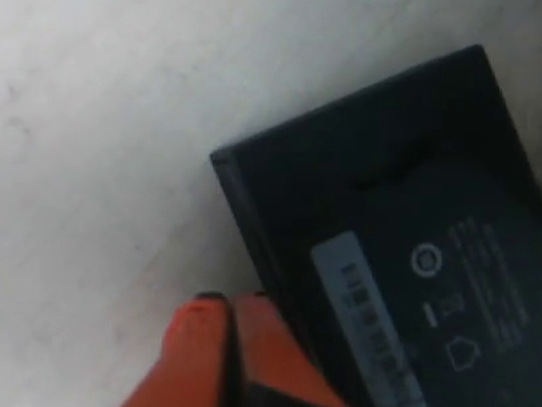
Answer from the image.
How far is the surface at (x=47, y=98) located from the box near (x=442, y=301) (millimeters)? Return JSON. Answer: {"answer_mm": 84}
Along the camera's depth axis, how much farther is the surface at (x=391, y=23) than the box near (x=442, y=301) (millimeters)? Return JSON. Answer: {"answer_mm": 20}
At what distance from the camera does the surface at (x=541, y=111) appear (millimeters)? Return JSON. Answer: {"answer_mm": 154}
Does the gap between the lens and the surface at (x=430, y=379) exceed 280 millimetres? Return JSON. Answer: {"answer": false}
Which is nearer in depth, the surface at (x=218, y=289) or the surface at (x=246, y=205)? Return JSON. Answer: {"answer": "surface at (x=246, y=205)"}
